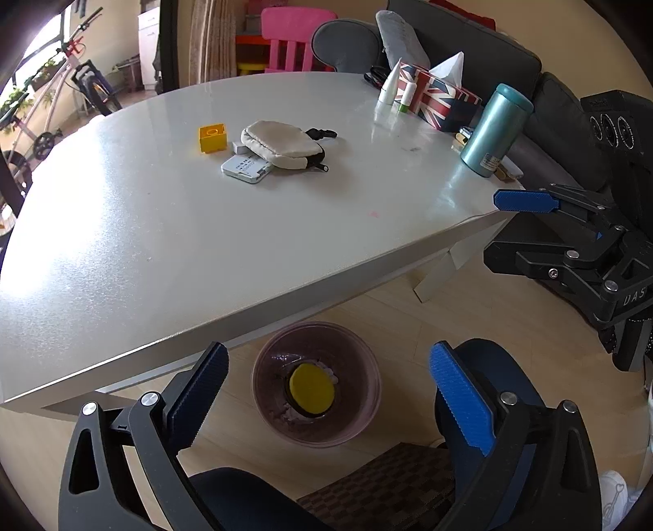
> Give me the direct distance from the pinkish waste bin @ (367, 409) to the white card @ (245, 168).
39.5 cm.
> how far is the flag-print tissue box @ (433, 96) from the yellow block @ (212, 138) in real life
40.3 cm.
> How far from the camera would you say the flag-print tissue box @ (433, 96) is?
36.0 cm.
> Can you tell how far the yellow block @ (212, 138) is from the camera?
22.6 cm.
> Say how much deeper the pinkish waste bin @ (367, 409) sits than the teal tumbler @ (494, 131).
11.4 cm.
